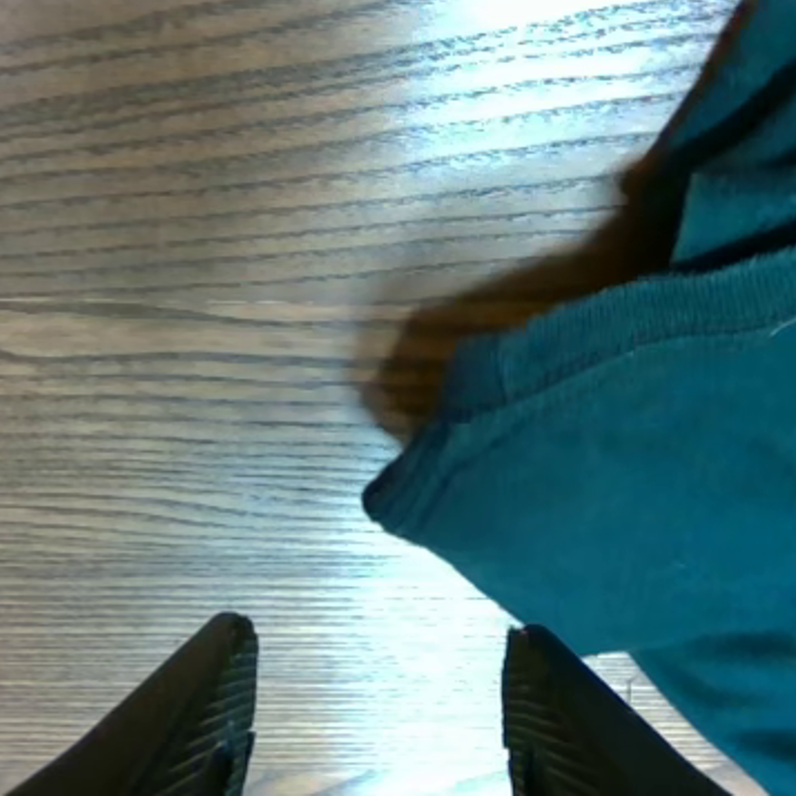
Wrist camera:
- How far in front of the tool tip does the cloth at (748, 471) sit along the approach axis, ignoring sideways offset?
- About 7.6 cm.
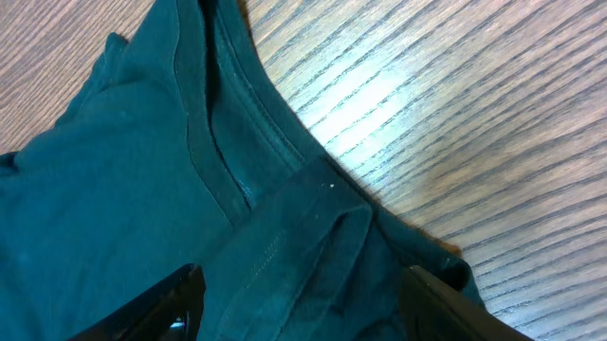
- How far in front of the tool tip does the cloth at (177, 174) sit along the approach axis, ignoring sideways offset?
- About 9.0 cm.
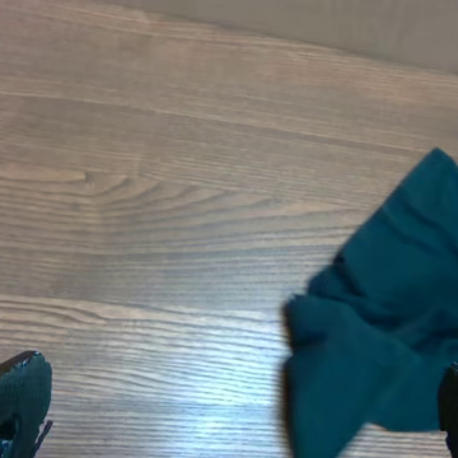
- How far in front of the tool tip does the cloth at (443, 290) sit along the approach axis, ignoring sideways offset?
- About 26.3 cm.
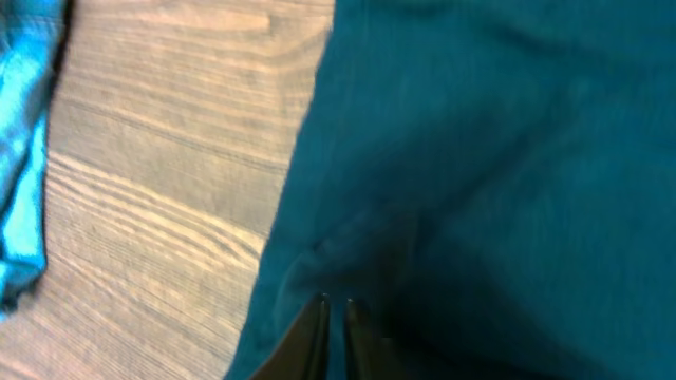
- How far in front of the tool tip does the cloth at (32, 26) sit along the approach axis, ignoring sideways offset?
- About 18.0 cm.
